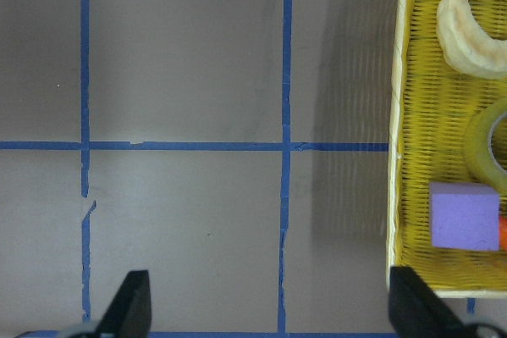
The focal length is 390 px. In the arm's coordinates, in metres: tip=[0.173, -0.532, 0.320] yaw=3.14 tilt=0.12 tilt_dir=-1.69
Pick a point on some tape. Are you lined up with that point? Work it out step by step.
Tape: at (482, 162)
Spot straight below the gripper: (247, 186)
Offset right in the picture ≈ 0.251 m
Offset up in the picture ≈ 0.026 m
Picture right, in the arm's axes = (cos(yaw), sin(yaw)) = (cos(3.14), sin(3.14)) = (-1.000, 0.002)
Picture up, in the arm's axes = (-sin(yaw), cos(yaw)) = (-0.002, -1.000)
Move = offset right * picture right + offset up * picture up = 0.251 * (-1.000, 0.002) + 0.026 * (-0.002, -1.000) = (-0.251, -0.025) m
Target = tip + move = (0.173, -0.532) + (-0.251, -0.025) = (-0.078, -0.557) m
Length of the move = sqrt((-0.251)^2 + (-0.025)^2) = 0.252 m
Lined up (within 0.02 m)? 0.252 >= 0.02, so no
